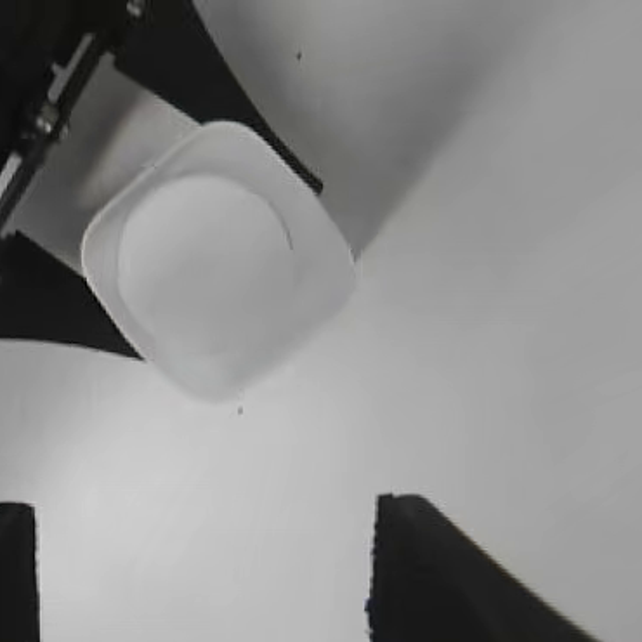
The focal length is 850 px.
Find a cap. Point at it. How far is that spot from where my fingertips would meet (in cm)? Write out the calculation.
Where the fingertips would meet: pixel (206, 563), depth: about 12.1 cm
Cap: pixel (214, 243), depth: about 17.6 cm
Ahead = object depth - fingertip depth = 17.6 - 12.1 = 5.5 cm
Right of the fingertips: about 0.1 cm
Down from the fingertips: about -5.5 cm
Total distance = sqrt(ahead^2 + right^2 + down^2) = sqrt(5.5^2 + 0.1^2 + (-5.5)^2) = 7.8 cm
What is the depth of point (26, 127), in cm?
20.9
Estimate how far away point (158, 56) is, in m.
0.221
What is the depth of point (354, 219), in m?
0.288
